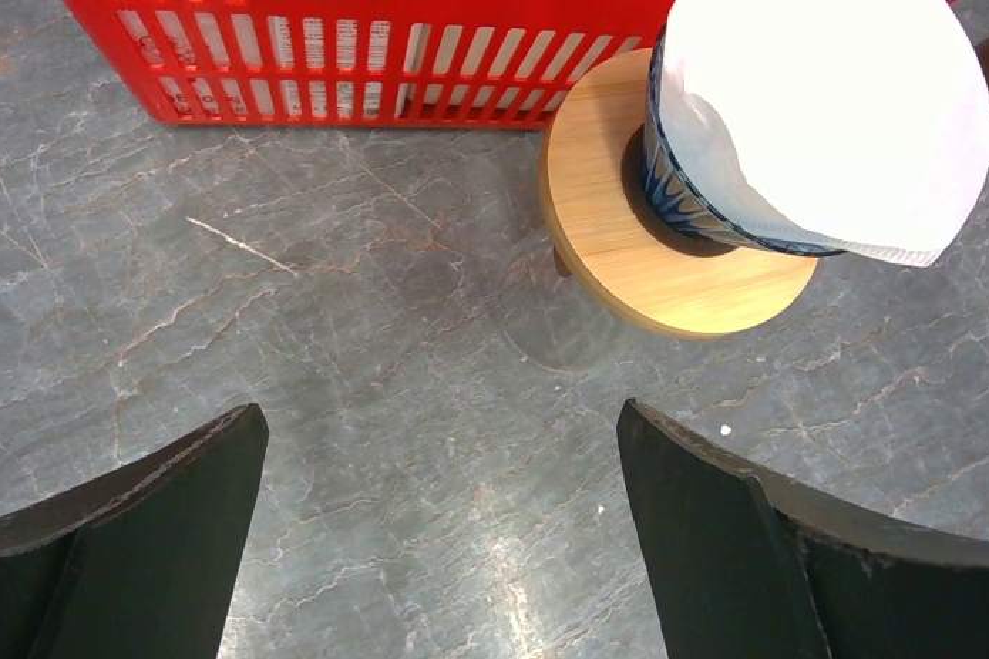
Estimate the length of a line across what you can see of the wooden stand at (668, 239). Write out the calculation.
True span ≈ 10.9 cm
Edges: (562, 104), (740, 330)
Span in the image = √((740 − 562)² + (330 − 104)²) = 288 px
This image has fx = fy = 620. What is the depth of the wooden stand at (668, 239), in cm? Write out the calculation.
Distance from the camera = focal length × true span / span in the image = 620 × 10.9 / 288 = 23.5 cm
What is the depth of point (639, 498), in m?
0.133
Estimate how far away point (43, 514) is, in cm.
8.3
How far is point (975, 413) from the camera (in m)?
0.424
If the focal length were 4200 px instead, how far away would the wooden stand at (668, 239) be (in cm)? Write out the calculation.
Distance from the camera = focal length × true span / span in the image = 4200 × 10.9 / 288 = 159.0 cm
